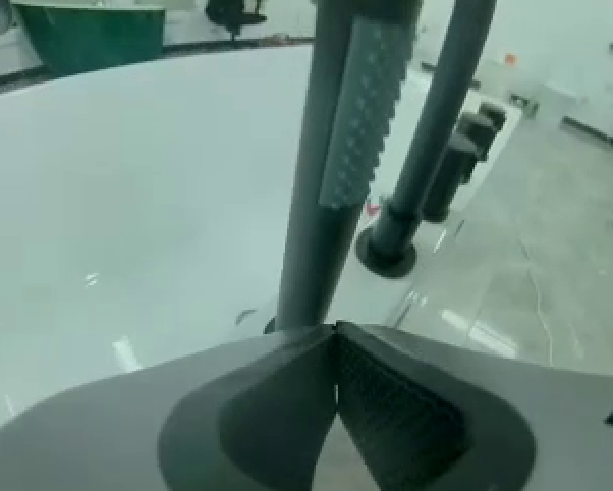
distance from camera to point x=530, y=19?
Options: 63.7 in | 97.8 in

97.8 in

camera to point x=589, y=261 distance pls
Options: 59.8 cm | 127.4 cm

127.4 cm

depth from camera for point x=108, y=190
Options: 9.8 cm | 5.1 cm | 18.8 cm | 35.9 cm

35.9 cm

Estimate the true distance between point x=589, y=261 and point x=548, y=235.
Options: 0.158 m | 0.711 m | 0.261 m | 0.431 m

0.261 m

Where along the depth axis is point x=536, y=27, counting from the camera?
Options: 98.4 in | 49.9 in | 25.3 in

98.4 in

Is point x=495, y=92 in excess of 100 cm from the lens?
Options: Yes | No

Yes

